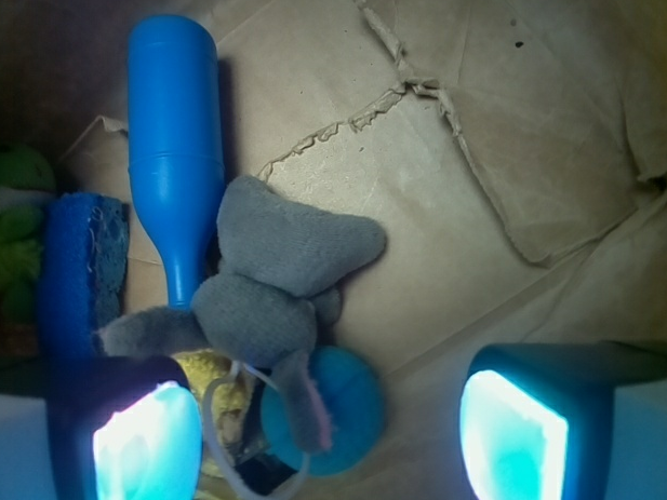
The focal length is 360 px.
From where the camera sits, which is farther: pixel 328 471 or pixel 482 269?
pixel 482 269

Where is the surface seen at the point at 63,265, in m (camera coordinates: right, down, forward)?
(-0.104, 0.006, 0.127)

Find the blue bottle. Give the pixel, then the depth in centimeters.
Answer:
(177, 131), 11.7 centimeters

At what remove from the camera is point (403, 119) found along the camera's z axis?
0.134m

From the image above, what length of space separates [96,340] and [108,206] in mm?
53

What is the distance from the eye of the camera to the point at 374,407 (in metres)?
0.110

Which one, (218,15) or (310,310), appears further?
(218,15)

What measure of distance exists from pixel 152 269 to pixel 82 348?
0.132ft

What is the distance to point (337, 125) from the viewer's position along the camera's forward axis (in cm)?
13.7

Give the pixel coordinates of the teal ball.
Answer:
[336, 411]

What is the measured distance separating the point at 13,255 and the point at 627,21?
0.764 ft

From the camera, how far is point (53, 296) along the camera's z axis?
128mm

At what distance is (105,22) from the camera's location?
13.4 centimetres

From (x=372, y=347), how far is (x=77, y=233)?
0.395 feet

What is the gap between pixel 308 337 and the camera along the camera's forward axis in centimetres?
10.4

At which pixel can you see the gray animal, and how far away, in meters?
[272, 282], 0.106 meters

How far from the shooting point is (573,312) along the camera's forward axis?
0.121 meters

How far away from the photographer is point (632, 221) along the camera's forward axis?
0.378 feet

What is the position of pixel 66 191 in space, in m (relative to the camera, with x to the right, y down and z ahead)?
(-0.118, -0.026, 0.147)
